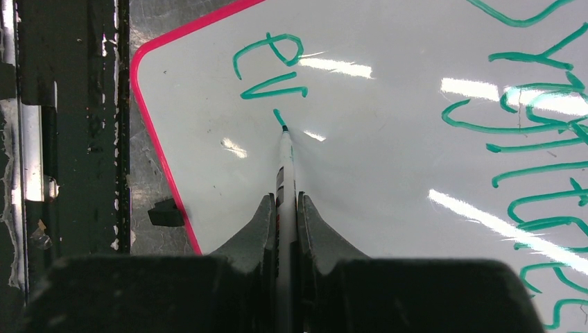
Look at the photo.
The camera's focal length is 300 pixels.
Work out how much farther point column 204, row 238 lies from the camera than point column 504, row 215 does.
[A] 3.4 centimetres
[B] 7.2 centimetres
B

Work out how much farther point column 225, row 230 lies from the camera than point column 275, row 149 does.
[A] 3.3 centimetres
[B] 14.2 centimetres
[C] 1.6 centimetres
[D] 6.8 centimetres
A

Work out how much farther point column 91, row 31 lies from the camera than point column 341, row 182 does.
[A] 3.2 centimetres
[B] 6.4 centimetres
A

